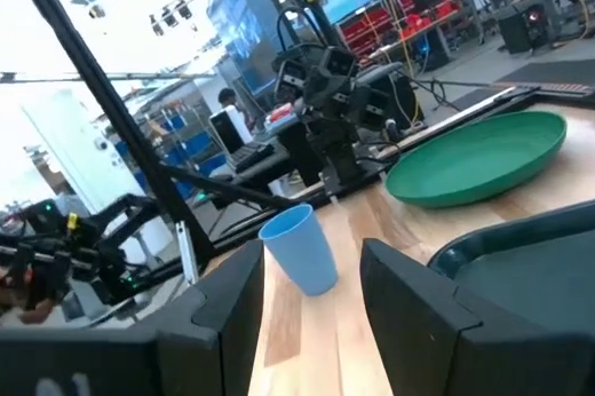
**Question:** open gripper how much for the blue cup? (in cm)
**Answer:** 6.7 centimeters.

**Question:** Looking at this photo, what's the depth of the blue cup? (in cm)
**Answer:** 45.9 centimeters.

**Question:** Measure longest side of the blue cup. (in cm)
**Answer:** 12.4 centimeters.

